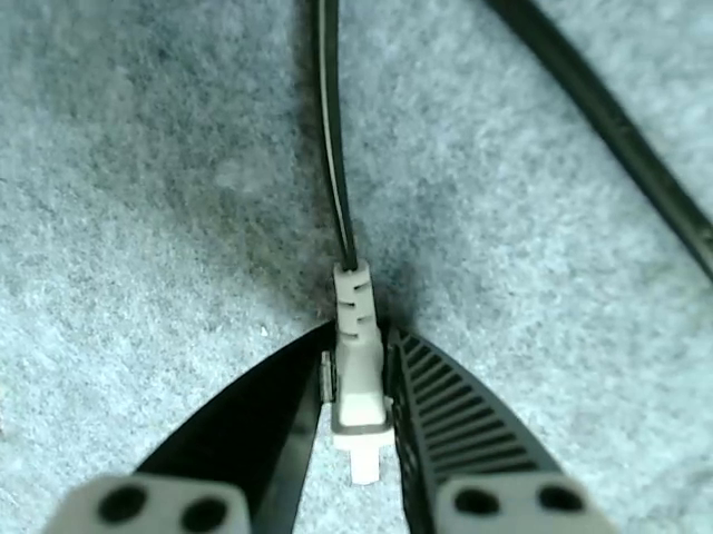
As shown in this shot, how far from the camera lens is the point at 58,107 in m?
0.120

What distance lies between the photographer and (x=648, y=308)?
0.096 metres

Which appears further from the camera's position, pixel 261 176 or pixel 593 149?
pixel 261 176

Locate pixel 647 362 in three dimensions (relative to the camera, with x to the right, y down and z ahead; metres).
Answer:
(0.059, 0.019, 0.102)

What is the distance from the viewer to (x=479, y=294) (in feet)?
0.352

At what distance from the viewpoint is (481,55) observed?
0.275ft

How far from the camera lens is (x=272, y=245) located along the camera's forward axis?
4.69 inches

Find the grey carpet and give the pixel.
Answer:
(135,167)

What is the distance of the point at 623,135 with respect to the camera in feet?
0.268

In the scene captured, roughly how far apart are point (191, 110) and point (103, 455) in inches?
6.35

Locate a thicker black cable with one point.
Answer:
(624, 156)

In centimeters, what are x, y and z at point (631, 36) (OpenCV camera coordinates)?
(4.1, -3.5, 7.5)

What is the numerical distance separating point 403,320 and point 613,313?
0.144 feet

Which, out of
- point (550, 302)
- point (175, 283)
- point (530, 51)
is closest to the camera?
point (530, 51)

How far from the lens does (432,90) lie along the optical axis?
0.293 feet

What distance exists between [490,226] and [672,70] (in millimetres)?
38

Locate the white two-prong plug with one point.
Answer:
(359, 384)

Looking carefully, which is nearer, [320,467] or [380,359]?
[380,359]

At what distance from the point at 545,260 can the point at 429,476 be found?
0.153 ft

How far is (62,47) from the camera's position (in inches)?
4.38
